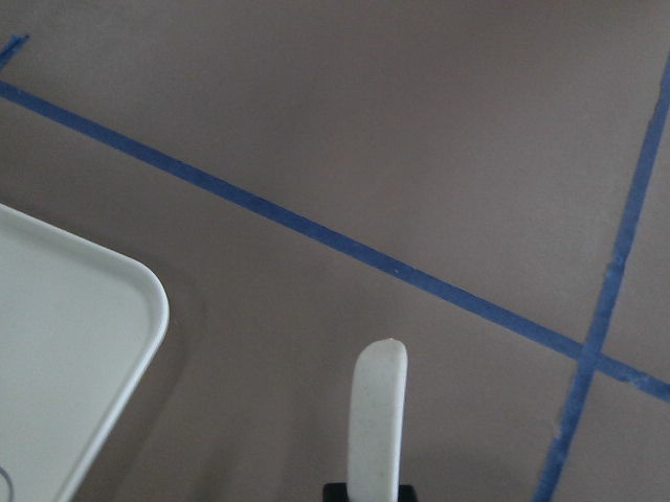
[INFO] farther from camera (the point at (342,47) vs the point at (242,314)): point at (342,47)
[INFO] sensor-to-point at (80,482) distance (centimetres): 23.6
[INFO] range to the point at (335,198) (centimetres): 28.8
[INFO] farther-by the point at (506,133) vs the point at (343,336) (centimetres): 4.3
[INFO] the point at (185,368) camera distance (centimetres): 25.5
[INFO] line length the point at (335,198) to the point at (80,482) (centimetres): 19.8
